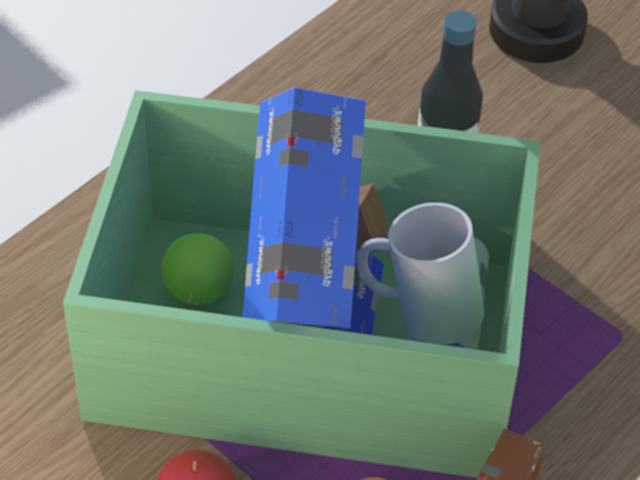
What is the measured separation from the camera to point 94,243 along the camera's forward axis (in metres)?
1.407

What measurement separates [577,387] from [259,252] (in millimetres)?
350

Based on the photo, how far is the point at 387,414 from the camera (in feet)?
4.623

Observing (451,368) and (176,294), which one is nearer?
(451,368)

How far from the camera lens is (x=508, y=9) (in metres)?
1.829

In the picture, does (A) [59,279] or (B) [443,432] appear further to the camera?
(A) [59,279]

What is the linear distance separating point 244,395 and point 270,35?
1581 mm

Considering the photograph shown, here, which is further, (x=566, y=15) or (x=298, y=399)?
(x=566, y=15)

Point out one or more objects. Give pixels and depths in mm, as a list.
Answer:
- mug [431, 285]: 1412 mm

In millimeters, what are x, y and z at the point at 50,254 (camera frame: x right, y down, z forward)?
(-267, 14, 1624)

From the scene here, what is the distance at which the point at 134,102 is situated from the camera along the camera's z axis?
4.992ft

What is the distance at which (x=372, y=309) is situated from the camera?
151.8 centimetres

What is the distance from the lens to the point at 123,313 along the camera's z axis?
1.361m

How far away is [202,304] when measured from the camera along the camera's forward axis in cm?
156.1

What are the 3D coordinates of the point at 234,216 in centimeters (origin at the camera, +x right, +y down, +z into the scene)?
(-8.5, -2.3, 162.9)

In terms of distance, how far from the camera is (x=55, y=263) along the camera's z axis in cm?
161.7

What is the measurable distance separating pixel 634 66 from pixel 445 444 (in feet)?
1.946

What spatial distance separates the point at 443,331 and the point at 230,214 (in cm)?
28.4
